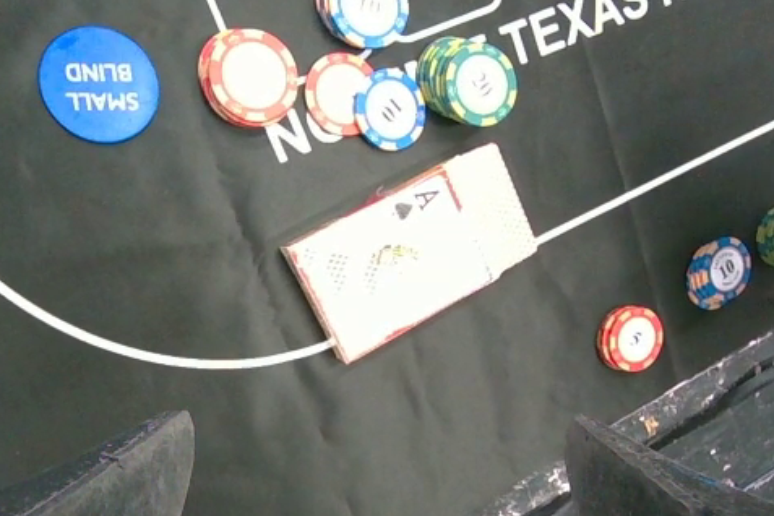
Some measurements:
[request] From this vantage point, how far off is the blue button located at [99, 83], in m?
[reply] About 0.280 m.
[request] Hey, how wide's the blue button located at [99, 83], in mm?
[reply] About 49 mm.
